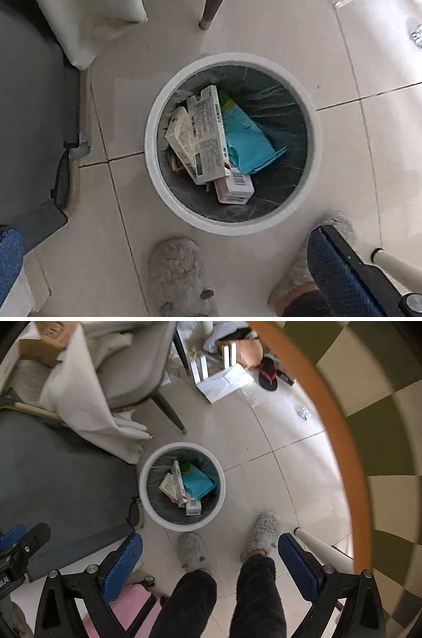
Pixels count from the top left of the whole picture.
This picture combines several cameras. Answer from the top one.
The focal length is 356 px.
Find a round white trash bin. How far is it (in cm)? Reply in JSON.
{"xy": [312, 164], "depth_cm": 46.5}
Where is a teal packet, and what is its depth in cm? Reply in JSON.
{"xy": [248, 138], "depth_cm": 55.7}
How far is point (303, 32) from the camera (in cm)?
73.7
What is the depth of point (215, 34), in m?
0.734
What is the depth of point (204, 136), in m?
0.551
